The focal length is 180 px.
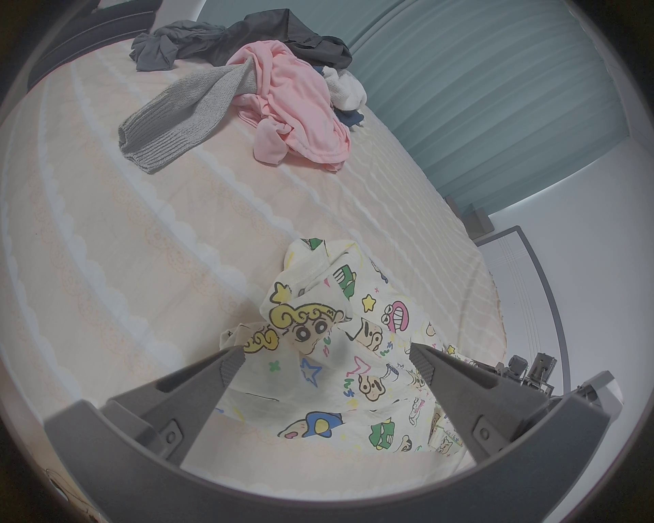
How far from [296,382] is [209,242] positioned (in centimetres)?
13.1

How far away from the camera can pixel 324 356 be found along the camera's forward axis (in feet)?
0.424

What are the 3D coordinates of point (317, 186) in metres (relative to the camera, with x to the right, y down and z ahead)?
(-0.013, -0.112, 0.250)

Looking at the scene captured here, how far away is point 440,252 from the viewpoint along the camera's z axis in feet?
1.759

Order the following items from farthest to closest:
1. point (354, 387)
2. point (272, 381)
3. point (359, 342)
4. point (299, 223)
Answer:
1. point (299, 223)
2. point (359, 342)
3. point (354, 387)
4. point (272, 381)

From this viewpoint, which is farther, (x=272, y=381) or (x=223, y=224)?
(x=223, y=224)

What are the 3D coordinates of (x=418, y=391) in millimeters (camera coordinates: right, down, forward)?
(126, 179, 191)

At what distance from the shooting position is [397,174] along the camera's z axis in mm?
547

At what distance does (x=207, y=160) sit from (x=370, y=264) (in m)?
0.221

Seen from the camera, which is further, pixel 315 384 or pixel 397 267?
pixel 397 267

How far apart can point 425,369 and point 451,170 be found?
5.338ft

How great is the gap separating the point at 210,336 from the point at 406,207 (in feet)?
1.688

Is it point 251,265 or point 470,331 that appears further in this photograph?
point 470,331

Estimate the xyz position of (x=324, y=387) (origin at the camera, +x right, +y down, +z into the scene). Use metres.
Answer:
(-0.001, 0.103, 0.124)

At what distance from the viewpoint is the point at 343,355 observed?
0.143 metres

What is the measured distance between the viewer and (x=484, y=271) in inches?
27.71

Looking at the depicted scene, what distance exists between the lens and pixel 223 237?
0.144 m

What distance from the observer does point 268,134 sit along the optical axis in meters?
0.168

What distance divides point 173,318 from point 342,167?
345 mm

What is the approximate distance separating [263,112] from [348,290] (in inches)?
10.35

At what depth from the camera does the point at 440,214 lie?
0.794m

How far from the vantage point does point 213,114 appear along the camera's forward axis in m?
0.151

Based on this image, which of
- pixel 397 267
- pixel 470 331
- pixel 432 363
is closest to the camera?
pixel 432 363
